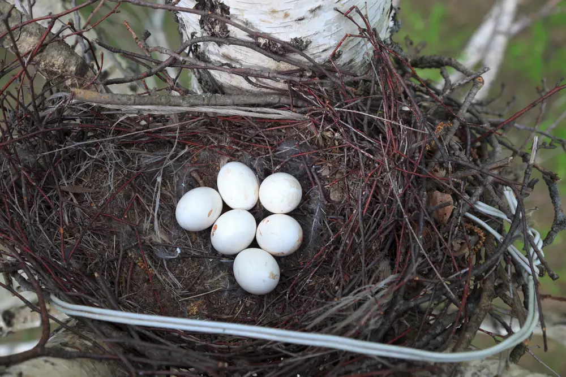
what depth is the spot at pixel column 310, row 155 at
(Unit: centimeters)
38.2
How far does the camera sit from the white egg at column 238, row 186 in centimeters?
37.3
Give me the depth of the spot at pixel column 349, row 265. (Unit: centimeters)
35.1
Checking: how far is the spot at pixel column 185, row 279 from my camera right now in centimeters?
37.7
How far does the spot at pixel column 349, row 267 lie from the point of view of this shot in centimeters?
35.1
What's the 3D distance the spot at pixel column 349, row 267 to the white egg at column 238, row 186 in centimeters?
10.3
